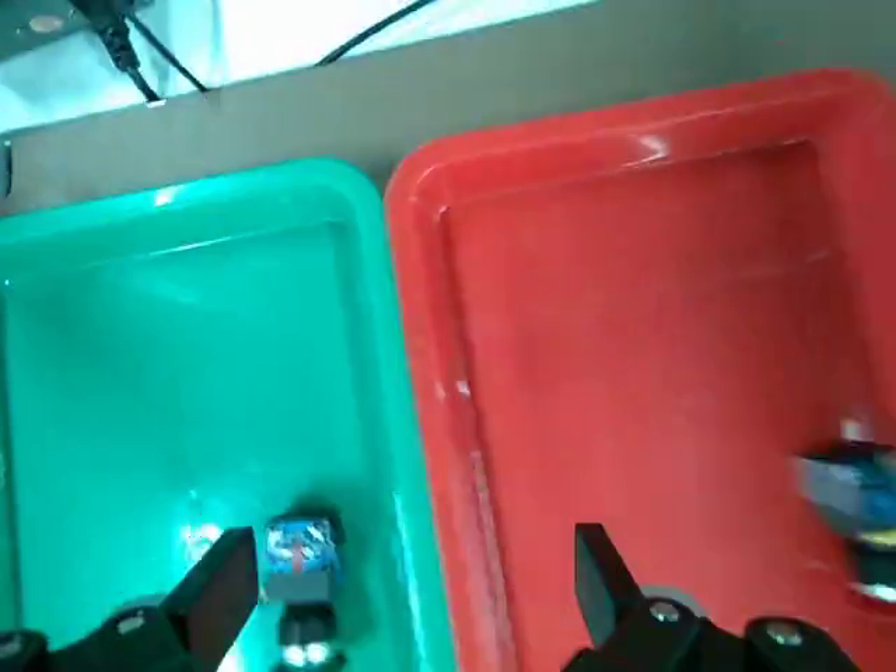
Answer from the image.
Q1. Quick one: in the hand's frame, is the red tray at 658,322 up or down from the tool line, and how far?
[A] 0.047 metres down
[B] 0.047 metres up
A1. B

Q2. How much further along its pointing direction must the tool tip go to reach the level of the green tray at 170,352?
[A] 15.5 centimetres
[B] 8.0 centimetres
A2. A

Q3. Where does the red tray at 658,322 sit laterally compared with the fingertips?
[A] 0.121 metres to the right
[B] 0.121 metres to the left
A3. A

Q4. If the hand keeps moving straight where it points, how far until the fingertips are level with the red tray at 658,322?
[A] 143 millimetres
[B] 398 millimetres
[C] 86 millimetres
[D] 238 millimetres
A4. A

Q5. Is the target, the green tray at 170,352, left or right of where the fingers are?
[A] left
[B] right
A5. A

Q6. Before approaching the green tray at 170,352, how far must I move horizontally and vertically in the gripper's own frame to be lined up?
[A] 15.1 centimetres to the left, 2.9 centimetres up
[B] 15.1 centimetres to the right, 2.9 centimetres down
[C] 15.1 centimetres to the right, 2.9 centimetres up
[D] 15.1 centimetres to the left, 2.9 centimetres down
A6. A

